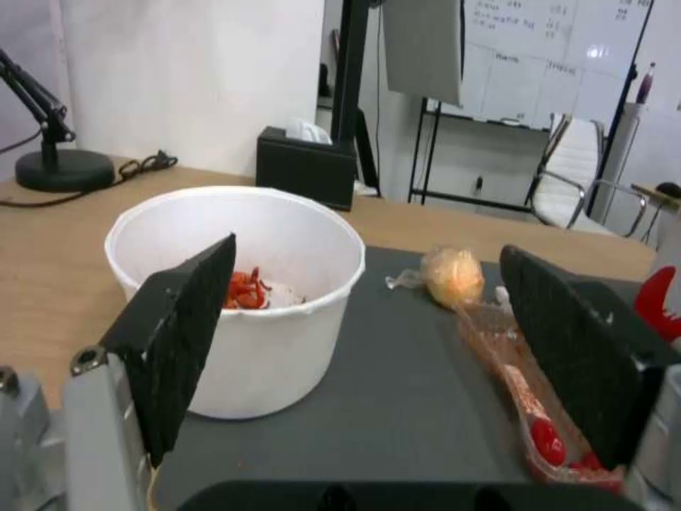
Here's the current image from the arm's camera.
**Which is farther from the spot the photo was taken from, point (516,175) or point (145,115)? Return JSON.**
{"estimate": "point (516,175)"}

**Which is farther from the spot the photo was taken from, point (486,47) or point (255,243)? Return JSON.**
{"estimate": "point (486,47)"}

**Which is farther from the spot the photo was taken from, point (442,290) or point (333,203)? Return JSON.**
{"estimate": "point (333,203)"}

